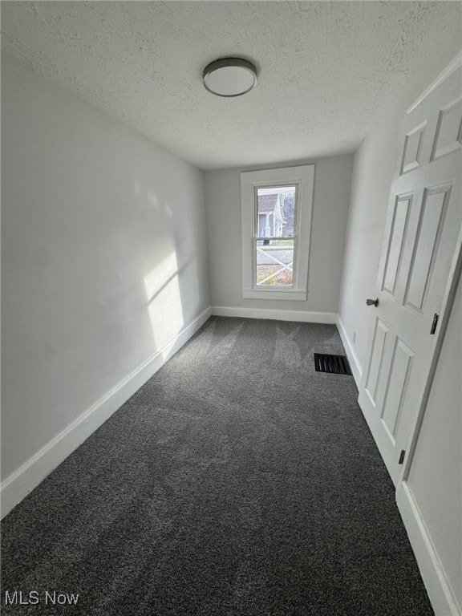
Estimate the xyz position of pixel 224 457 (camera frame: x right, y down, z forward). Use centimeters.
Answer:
(-4, 99, 157)

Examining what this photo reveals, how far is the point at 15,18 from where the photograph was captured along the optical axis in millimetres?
979

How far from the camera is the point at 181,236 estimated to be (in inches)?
116

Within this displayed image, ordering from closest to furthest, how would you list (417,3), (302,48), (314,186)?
(417,3) < (302,48) < (314,186)

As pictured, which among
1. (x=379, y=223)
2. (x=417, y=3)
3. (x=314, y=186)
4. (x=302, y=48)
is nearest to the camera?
(x=417, y=3)

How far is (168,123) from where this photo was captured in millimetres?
1938

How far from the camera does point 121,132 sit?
1.90 meters

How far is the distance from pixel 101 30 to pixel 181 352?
2.61 m

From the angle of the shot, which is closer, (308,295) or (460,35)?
(460,35)

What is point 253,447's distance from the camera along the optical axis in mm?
1643

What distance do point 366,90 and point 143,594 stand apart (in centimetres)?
294

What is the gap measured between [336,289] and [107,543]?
3.47 metres

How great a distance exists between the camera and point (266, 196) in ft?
11.3

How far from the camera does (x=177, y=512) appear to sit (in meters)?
1.27

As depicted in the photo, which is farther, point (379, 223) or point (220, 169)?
point (220, 169)

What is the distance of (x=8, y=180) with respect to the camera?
3.95 ft

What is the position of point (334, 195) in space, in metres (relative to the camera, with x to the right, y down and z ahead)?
(1.36, -1.47, 3.12)

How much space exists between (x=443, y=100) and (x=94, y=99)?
6.48ft

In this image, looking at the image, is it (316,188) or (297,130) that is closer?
(297,130)

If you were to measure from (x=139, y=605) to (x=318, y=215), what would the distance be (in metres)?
3.71

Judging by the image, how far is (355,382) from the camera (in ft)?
7.32

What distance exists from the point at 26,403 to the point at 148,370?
1109mm

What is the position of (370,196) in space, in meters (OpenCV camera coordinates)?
(1.29, -1.03, 2.21)
